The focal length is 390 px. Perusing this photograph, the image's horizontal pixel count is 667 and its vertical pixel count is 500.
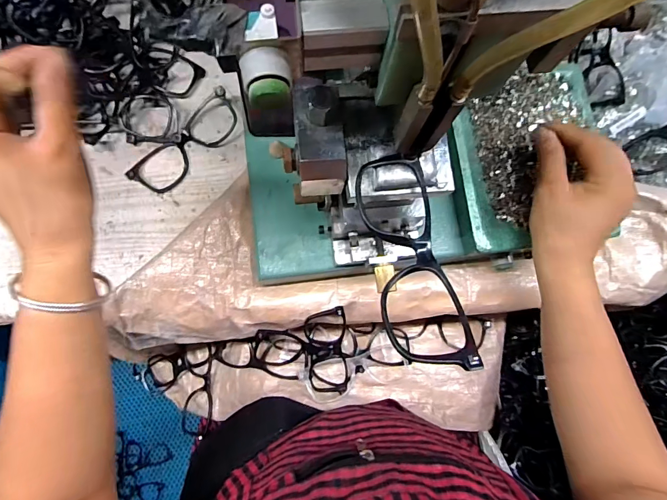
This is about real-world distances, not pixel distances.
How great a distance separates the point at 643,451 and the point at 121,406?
1.123 m

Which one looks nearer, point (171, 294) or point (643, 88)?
point (171, 294)

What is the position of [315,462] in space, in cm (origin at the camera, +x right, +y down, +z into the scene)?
(-1.4, 16.1, 29.6)

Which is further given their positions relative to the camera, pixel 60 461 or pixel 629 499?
pixel 629 499

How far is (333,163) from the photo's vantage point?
256mm

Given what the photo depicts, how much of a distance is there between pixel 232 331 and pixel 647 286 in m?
0.468

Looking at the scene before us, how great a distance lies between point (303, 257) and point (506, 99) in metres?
0.262

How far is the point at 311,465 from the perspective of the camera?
29.5 centimetres

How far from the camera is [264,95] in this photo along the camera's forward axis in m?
0.171

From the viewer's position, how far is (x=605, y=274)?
0.439 meters

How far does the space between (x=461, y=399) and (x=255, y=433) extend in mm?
256

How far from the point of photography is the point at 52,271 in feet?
0.825

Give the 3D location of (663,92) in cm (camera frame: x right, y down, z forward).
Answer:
(36.5, -17.4, 43.2)

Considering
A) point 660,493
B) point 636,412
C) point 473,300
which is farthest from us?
point 473,300

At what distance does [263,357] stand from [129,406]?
0.779 metres

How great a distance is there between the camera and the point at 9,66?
22.5 centimetres

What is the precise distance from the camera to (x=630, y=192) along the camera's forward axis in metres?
0.317

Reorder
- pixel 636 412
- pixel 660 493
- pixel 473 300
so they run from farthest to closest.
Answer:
pixel 473 300
pixel 636 412
pixel 660 493

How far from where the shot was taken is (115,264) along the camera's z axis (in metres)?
0.419

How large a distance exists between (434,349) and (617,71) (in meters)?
0.397

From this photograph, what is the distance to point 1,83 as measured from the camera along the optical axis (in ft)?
0.735

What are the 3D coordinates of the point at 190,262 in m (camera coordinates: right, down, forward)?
(-0.148, 0.013, 0.403)

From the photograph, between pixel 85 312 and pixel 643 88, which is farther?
pixel 643 88
